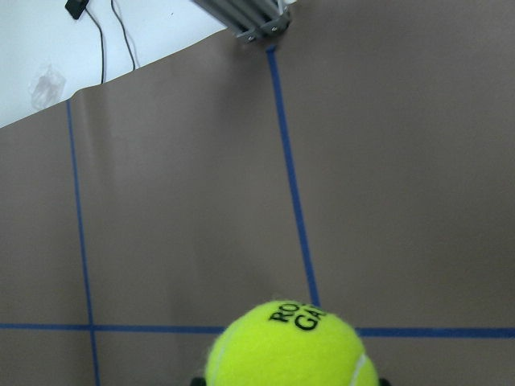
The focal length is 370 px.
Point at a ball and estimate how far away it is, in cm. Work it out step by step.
Position in the image: (285, 343)
Endpoints: (214, 343), (361, 343)
Apparent span = 361 - 214 = 147 px
True span: about 5.6 cm
Distance from the camera = focal length * true span / apparent span = 370 * 5.6 / 147 = 14.1 cm
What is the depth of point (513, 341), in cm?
34.3
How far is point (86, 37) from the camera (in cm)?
78.5
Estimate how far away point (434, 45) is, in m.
0.379
